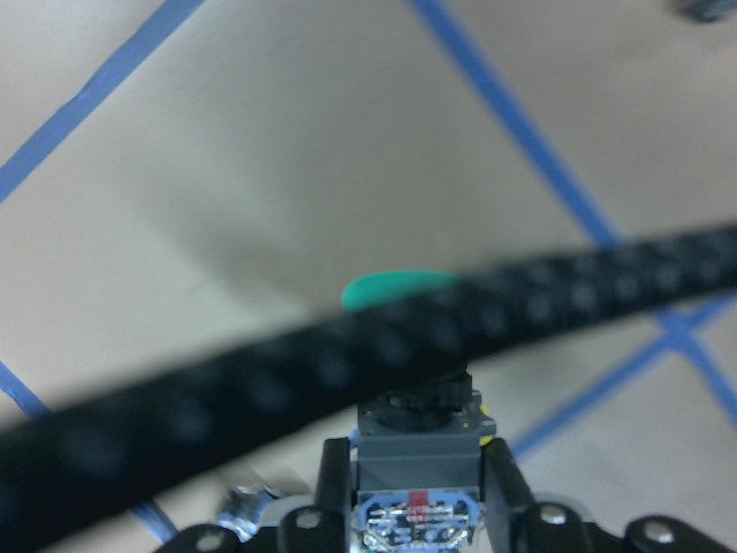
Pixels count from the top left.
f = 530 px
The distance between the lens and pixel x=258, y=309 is 24.2 centimetres.
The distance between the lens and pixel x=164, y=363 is 24.7 centimetres.
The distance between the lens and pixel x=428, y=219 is 23.3 centimetres.
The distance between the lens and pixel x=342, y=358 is 15.1 centimetres.
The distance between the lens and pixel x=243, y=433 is 14.8 centimetres.
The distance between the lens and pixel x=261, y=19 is 21.6 centimetres.
